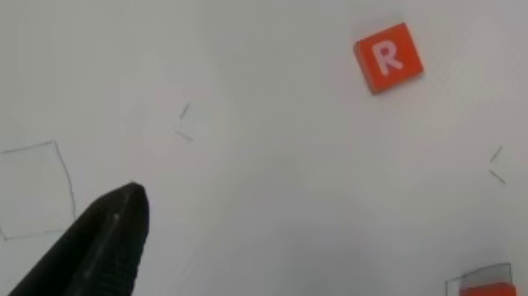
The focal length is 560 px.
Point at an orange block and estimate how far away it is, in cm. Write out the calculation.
Pixel: (384, 52)
Opposite edges: (361, 70), (413, 47)
Apparent span = sqrt((413 - 361)^2 + (70 - 47)^2) = 57 px
Real span: about 3.1 cm
Distance = focal length * real span / apparent span = 560 * 3.1 / 57 = 30.5 cm
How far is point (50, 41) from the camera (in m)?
0.305
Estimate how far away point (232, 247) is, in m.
0.322
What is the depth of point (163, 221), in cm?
31.8
